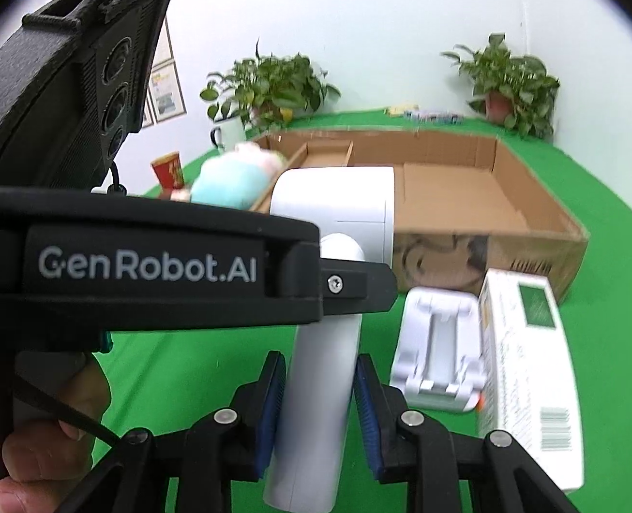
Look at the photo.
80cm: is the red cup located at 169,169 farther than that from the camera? No.
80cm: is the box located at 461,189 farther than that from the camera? No.
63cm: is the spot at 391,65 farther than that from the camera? Yes.
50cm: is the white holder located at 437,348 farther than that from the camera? No.
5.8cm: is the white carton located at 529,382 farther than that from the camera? Yes.
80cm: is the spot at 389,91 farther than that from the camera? Yes.
